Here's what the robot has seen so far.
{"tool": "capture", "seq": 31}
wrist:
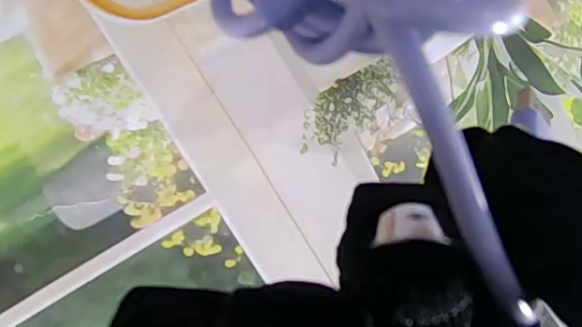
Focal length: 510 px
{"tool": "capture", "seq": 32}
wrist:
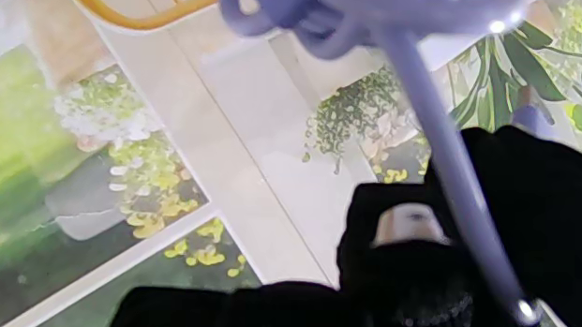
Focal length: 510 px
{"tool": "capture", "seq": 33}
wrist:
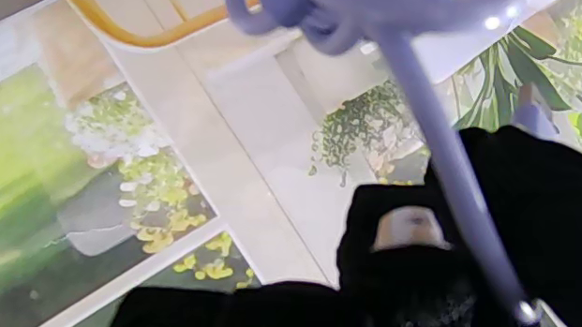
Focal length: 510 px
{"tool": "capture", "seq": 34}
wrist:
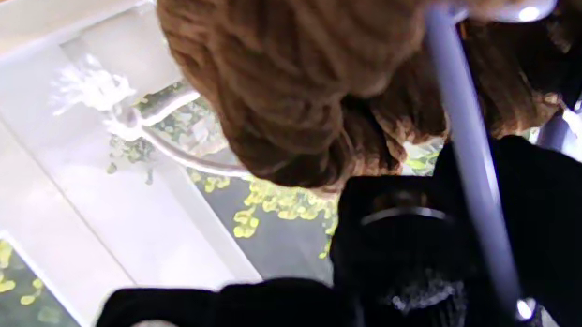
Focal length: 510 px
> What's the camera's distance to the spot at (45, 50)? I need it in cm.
41.9cm
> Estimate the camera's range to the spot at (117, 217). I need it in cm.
41.6cm
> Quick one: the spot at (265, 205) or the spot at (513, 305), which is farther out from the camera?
The spot at (265, 205)
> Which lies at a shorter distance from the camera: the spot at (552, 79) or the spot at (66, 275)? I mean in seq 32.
The spot at (66, 275)
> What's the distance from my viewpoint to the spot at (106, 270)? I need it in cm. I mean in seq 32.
38.9cm
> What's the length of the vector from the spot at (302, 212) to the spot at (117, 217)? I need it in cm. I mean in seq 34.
16.7cm
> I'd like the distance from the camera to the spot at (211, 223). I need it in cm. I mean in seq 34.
45.0cm
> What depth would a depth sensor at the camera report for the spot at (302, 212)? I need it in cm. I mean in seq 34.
49.6cm
